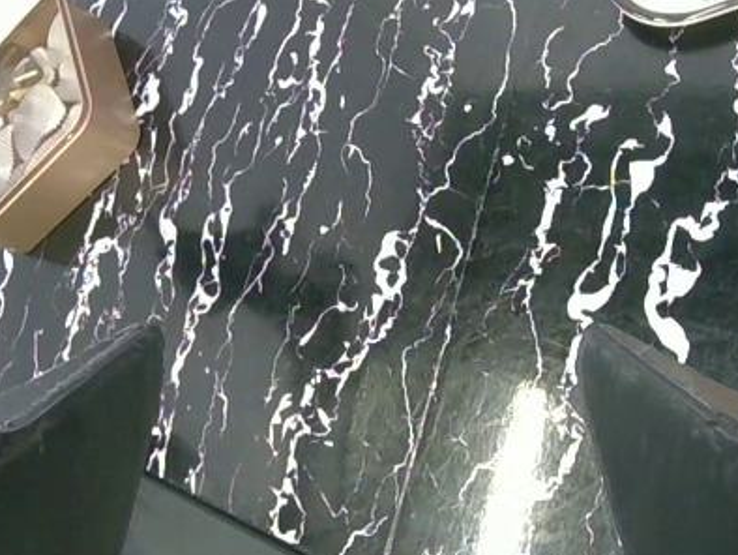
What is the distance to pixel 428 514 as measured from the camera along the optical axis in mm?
413

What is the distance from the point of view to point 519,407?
0.398 m

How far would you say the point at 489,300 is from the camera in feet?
1.387

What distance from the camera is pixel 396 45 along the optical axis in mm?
507

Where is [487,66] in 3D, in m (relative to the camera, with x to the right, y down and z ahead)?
(0.076, -0.135, 0.462)

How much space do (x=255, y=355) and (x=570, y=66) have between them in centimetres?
27.8

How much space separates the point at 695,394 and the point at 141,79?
0.646 meters

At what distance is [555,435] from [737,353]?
0.322 ft

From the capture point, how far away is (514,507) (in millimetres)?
387

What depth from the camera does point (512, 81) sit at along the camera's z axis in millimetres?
449

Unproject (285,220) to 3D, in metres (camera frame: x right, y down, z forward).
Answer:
(-0.059, -0.041, 0.524)

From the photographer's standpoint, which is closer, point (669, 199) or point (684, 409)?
point (684, 409)

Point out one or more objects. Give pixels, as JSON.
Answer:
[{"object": "box", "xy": [42, 134]}]

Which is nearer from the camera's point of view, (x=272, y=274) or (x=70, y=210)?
(x=272, y=274)

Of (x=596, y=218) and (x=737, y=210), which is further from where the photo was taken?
(x=596, y=218)

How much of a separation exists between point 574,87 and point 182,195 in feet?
1.054

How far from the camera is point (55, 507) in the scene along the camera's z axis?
0.336 ft

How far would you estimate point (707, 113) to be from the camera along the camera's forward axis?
0.379 m
